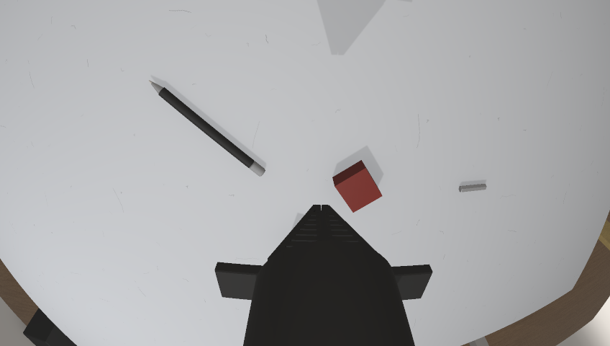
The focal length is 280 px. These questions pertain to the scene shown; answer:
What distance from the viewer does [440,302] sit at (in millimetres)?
389

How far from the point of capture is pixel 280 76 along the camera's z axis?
9.20 inches

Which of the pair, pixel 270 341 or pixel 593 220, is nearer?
pixel 270 341

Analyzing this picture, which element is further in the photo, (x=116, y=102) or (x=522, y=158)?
(x=522, y=158)

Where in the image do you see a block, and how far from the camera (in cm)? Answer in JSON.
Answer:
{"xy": [357, 186], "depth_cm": 26.2}

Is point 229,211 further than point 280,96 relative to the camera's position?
Yes

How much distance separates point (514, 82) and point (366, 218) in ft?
0.770

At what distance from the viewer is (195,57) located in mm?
222

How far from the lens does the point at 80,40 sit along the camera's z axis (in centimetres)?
20.0

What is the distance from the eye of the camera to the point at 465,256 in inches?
13.46

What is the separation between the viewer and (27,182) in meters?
0.272

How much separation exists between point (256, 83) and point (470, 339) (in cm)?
67.4

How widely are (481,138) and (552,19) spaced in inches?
7.28

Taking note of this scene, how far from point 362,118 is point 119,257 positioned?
0.381 meters

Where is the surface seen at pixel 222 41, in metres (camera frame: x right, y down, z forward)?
(-0.073, -0.116, 0.217)

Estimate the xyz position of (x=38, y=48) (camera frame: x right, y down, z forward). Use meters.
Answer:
(-0.321, -0.149, 0.194)

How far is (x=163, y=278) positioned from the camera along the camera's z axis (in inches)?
13.64

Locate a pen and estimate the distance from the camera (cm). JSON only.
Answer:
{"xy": [208, 129], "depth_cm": 24.4}

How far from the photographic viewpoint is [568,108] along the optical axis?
24.3cm
